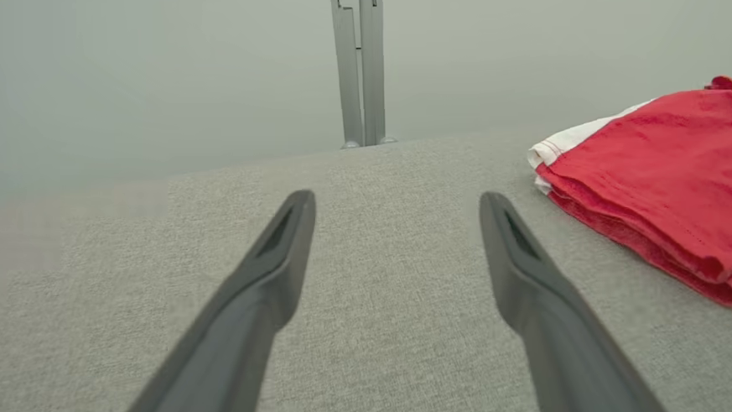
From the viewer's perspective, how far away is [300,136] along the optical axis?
0.724 meters

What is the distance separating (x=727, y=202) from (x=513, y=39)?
0.555 m

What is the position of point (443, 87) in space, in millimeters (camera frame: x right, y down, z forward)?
(143, -216, 727)

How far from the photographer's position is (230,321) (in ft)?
0.228

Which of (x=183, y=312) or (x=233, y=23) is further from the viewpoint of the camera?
(x=233, y=23)

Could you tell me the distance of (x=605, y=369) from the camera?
62mm

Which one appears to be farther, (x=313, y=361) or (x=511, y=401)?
(x=313, y=361)

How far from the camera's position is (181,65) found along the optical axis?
0.623 meters

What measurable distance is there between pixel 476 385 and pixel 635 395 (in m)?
0.150

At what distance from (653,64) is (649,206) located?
74.1 cm

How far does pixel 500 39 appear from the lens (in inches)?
27.41

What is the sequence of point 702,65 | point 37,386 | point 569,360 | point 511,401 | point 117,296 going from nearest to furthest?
point 569,360
point 511,401
point 37,386
point 117,296
point 702,65

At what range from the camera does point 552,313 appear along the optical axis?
74 mm

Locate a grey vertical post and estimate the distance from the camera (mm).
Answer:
[345, 19], 632 mm

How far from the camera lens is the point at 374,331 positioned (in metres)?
0.224

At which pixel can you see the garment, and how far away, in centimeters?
(693, 171), 25.4 centimeters

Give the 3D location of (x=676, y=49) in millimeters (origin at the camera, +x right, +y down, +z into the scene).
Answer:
(638, -320, 781)

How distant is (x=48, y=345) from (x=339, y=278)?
16.7 centimetres

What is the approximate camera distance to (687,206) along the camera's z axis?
0.241m
